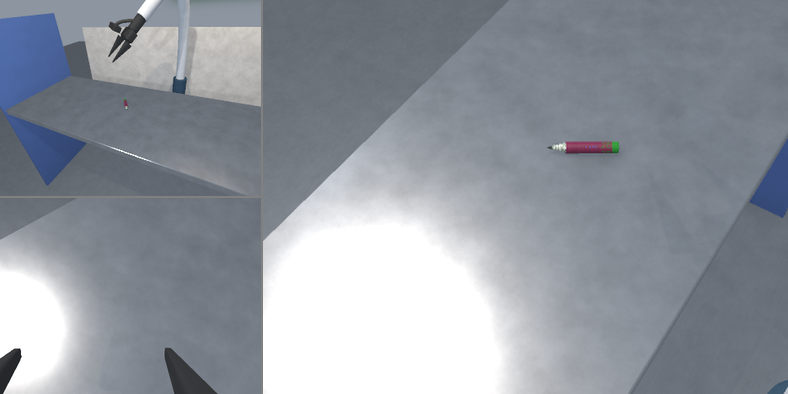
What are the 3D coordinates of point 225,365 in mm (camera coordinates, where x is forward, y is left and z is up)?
(414, -135, -99)

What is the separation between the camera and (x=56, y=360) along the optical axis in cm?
37.3

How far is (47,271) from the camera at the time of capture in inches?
16.70

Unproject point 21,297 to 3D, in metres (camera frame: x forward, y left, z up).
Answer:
(0.399, 0.156, -0.002)

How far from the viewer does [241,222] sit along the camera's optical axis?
0.541 m

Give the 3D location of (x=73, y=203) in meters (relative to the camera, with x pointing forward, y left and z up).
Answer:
(0.487, 0.101, 0.162)

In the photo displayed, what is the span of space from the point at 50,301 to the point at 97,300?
68 millimetres

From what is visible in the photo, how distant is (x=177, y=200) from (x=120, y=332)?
28.5 cm

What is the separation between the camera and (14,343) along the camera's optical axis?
1.220 feet

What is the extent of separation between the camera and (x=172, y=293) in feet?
1.469

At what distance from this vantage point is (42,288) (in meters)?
0.411

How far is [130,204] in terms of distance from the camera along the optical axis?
0.510 m

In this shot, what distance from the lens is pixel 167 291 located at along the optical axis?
0.448 m

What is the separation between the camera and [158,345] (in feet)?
1.339
